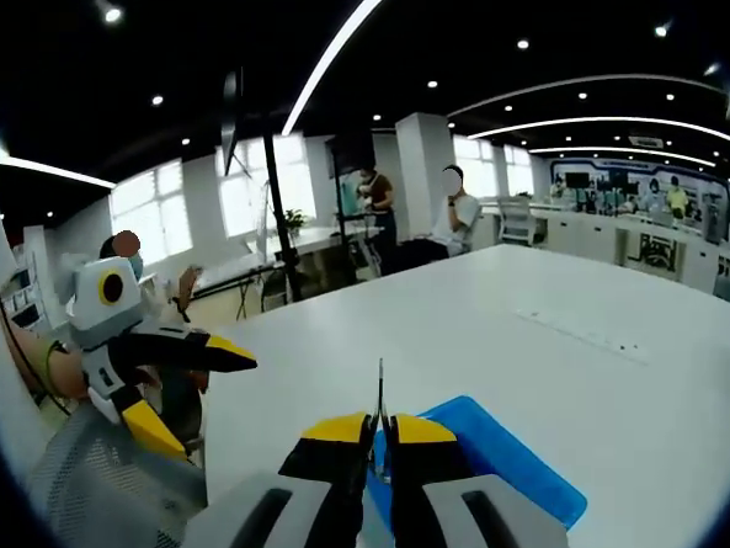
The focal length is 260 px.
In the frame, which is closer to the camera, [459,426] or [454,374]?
[459,426]

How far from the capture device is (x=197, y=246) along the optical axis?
3559mm

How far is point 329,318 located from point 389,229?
1.913 meters

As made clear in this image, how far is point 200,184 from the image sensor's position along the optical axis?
11.226 feet

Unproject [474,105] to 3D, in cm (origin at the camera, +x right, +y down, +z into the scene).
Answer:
(162.6, -261.7, 312.2)

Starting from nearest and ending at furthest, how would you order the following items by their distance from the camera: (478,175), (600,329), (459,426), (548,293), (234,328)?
1. (459,426)
2. (600,329)
3. (548,293)
4. (234,328)
5. (478,175)

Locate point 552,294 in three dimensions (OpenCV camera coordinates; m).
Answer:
(0.434, 0.044, 0.492)

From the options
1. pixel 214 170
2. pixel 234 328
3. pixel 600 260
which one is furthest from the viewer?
pixel 214 170

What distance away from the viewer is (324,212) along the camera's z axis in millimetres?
4341

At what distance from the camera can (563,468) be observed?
0.449 ft

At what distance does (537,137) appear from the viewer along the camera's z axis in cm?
435.2

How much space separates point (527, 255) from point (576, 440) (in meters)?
0.806

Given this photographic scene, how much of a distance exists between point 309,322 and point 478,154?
5.634m

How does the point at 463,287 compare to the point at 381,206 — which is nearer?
the point at 463,287

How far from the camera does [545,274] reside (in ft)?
2.057

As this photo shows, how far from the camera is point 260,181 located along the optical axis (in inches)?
150.10

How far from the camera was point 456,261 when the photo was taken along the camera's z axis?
0.877 meters

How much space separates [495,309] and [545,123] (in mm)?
5011

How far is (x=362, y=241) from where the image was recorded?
7.362ft

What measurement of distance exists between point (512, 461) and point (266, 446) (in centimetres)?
25.9

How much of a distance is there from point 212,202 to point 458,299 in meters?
4.189

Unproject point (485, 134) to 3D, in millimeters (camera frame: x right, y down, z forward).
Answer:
(2491, -2982, 4510)

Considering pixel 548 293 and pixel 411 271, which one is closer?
pixel 548 293
